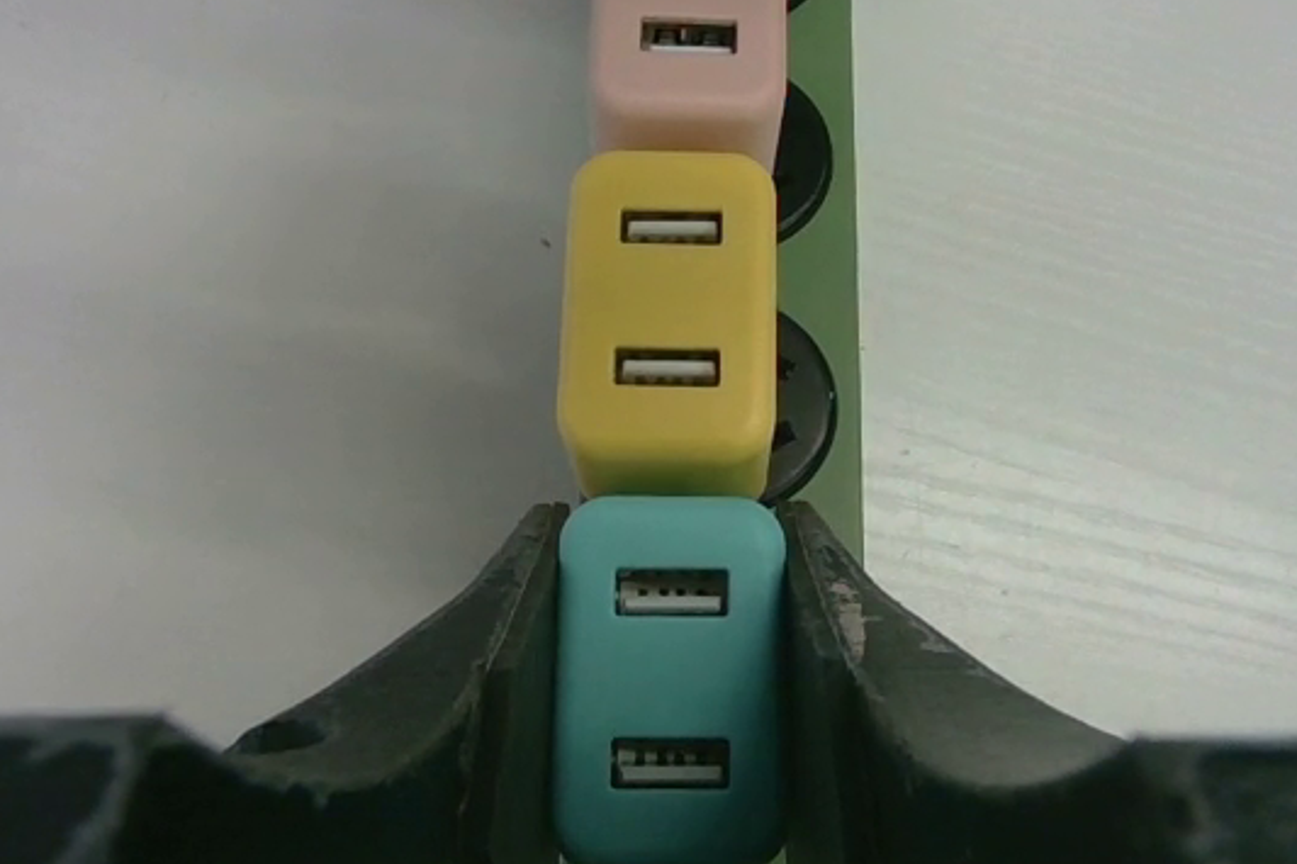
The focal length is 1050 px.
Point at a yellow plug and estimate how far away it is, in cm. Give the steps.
Position in the image: (670, 225)
Endpoints: (564, 322), (776, 326)
Size in pixels = √((776 − 564)² + (326 − 322)²) = 212 px
True size ≈ 2.5 cm
Distance = focal length × true size / size in pixels = 1050 × 2.5 / 212 = 12.4 cm
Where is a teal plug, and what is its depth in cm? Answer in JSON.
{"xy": [670, 560], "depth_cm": 11.5}
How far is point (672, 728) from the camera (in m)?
0.110
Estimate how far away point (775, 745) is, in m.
0.111
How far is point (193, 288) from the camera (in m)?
0.204
